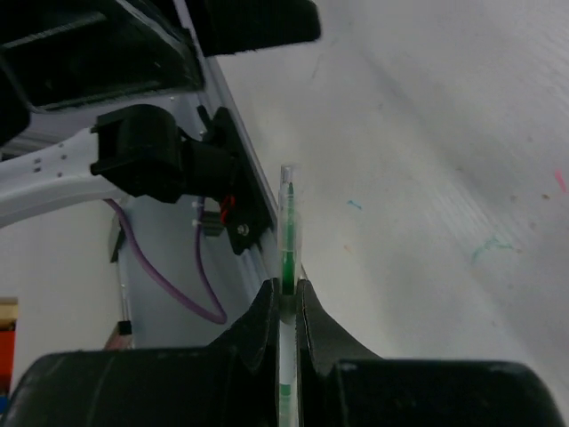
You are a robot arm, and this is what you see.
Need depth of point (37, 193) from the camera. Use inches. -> About 13.2 in
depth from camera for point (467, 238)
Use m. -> About 0.215 m
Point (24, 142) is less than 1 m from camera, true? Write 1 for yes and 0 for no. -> 1
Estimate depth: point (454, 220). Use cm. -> About 22.2 cm
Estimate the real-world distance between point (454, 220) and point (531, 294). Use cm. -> About 5.9 cm
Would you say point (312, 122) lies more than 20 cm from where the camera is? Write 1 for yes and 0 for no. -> 1
